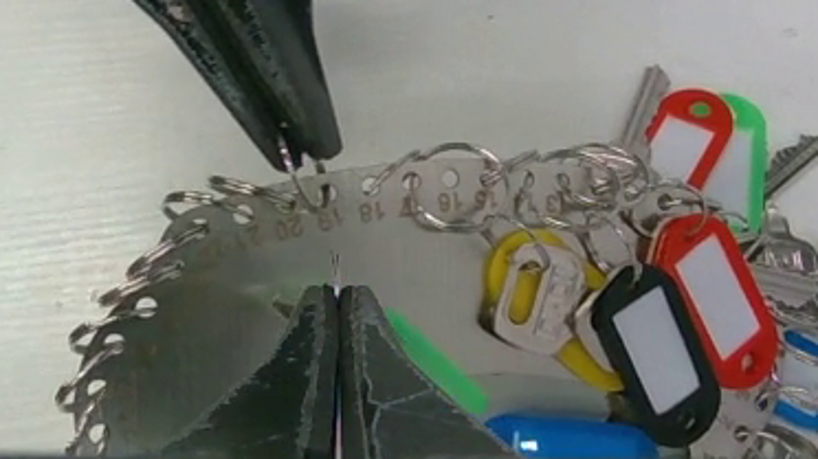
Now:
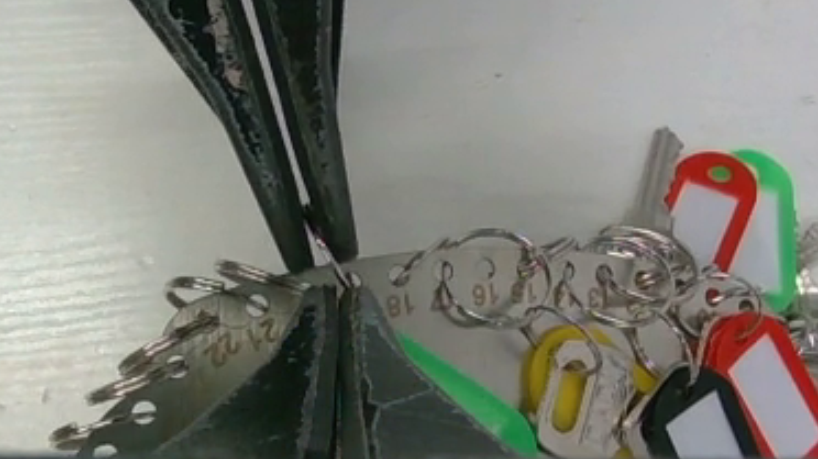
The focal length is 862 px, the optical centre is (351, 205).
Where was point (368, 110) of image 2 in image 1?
[370, 52]
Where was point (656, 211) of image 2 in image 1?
[636, 142]
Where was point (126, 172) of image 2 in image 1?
[161, 110]
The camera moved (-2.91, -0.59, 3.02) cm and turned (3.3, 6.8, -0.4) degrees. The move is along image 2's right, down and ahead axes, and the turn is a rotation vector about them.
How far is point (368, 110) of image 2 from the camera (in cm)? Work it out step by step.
In image 1: (370, 52)
Lens distortion: small
With the camera's turn undone = (370, 52) rotated by (-3.3, -6.8, 0.4) degrees = (269, 102)
Disparity in x = 269 - 368 = -99 px
Pixels from centre = 269 - 351 = -82 px
Depth = (focal length × move right - pixels from centre × move ahead) / disparity = (862 × (-2.91) - (-82) × 3.02) / (-99) = (-2508.42 - (-247.64)) / (-99) = -2260.78 / (-99) = 22.8 cm
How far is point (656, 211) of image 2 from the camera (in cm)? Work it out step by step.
In image 1: (636, 142)
Lens distortion: small
With the camera's turn undone = (636, 142) rotated by (-3.3, -6.8, 0.4) degrees = (526, 195)
Disparity in x = 526 - 656 = -130 px
Pixels from centre = 526 - 351 = 175 px
Depth = (focal length × move right - pixels from centre × move ahead) / disparity = (862 × (-2.91) - 175 × 3.02) / (-130) = (-2508.42 - 528.5) / (-130) = -3036.92 / (-130) = 23.4 cm
